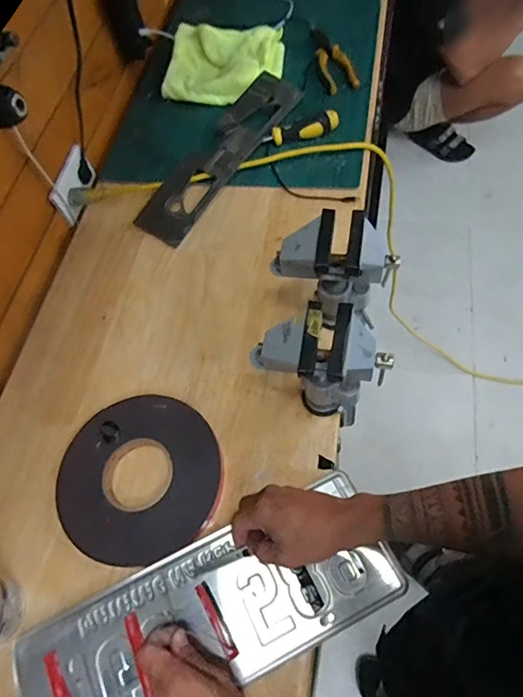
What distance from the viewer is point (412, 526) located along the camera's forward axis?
0.377 m

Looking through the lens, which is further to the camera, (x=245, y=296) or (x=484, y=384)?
(x=484, y=384)

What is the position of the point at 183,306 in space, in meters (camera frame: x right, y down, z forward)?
(-0.110, -0.059, 0.657)

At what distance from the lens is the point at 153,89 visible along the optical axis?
90.2 centimetres

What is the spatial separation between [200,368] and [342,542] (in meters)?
0.300

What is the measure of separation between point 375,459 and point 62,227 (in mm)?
962

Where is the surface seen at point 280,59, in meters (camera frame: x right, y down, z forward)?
(0.036, -0.545, 0.882)

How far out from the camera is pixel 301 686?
1.444 feet

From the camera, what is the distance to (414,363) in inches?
55.19

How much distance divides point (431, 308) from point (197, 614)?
1.316 metres

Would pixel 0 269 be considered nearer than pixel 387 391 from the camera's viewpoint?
Yes

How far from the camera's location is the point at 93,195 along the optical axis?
79.1cm

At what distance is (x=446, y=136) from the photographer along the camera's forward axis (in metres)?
1.839

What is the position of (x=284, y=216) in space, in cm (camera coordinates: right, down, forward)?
(3.5, -20.3, 72.0)

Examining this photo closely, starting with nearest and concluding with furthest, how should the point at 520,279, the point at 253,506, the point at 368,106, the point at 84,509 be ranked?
1. the point at 253,506
2. the point at 84,509
3. the point at 368,106
4. the point at 520,279

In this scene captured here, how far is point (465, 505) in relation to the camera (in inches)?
14.50

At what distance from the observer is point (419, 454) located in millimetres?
1274

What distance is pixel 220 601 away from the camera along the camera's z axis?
0.475 m

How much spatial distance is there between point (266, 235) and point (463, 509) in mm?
480

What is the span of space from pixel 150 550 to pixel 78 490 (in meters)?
0.111

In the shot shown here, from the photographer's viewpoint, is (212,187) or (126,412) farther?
(212,187)

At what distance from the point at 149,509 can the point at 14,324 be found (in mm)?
394

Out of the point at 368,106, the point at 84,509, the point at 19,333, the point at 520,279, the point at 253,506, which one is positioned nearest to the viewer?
the point at 253,506
